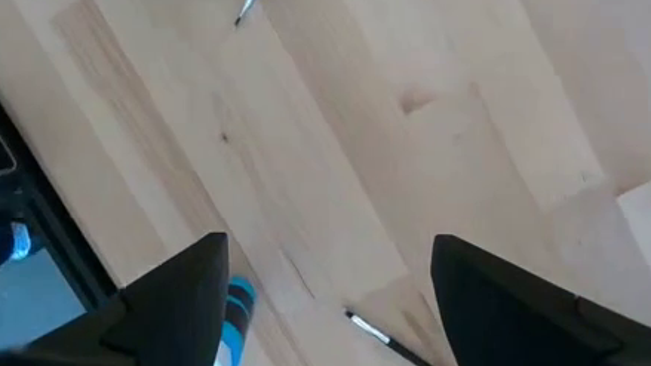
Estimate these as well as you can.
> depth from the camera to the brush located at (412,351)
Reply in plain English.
Its depth is about 34.0 centimeters.
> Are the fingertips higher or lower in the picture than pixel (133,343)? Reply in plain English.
The fingertips are higher in the picture.
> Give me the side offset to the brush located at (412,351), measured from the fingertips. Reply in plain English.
7.6 centimeters to the right, more or less.
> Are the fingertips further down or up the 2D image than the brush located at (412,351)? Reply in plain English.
The fingertips are further up in the 2D image.
